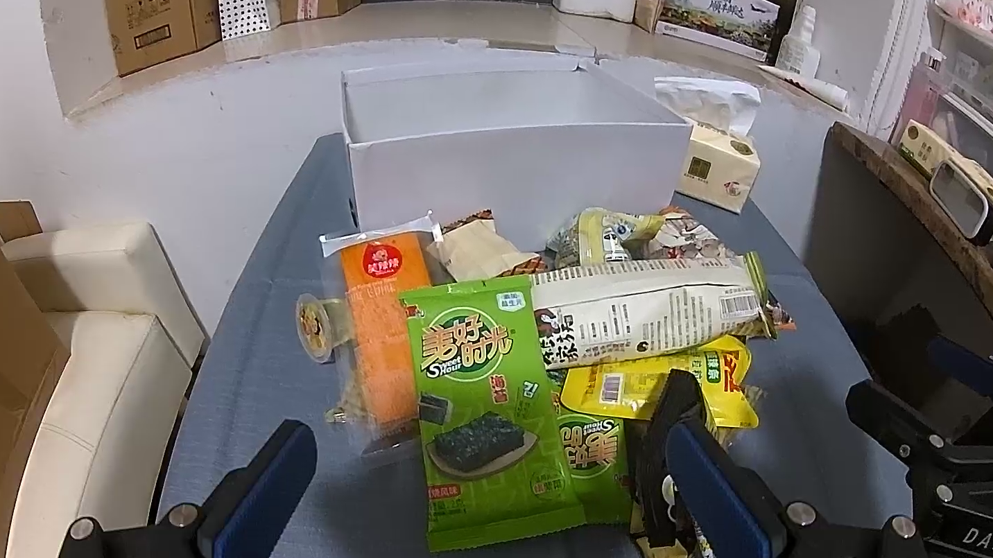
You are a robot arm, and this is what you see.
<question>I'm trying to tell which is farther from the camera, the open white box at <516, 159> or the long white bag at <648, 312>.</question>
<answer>The open white box is the more distant one.</answer>
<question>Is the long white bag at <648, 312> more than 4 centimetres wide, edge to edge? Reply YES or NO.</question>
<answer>YES</answer>
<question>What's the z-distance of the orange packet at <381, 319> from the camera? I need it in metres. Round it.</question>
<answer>About 0.25 metres.</answer>
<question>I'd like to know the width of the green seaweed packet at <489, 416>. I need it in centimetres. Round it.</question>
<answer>Probably around 7 centimetres.</answer>
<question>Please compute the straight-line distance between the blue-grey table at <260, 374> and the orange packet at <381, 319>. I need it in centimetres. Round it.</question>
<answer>Looks like 11 centimetres.</answer>
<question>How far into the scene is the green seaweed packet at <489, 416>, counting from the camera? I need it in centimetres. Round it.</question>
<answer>About 21 centimetres.</answer>
